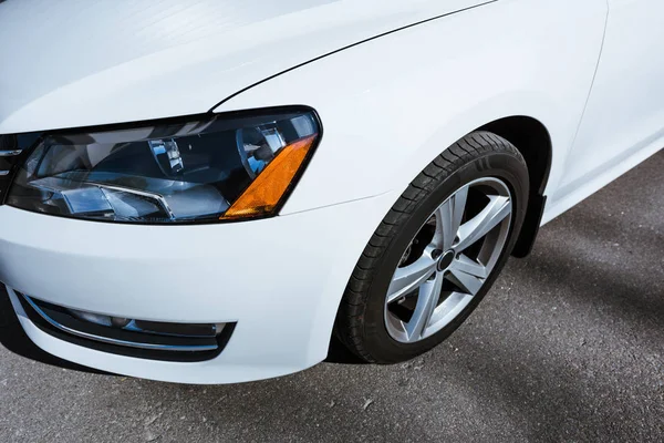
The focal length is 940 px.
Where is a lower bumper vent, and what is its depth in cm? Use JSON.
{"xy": [130, 332], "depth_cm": 223.1}
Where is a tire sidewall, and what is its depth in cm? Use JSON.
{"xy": [408, 232], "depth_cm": 219.2}
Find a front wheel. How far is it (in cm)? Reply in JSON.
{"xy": [435, 251], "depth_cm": 238.8}
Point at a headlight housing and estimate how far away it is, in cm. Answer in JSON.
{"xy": [170, 168], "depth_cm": 201.2}
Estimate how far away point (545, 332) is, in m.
2.630
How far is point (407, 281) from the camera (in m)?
2.356
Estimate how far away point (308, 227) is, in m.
2.033
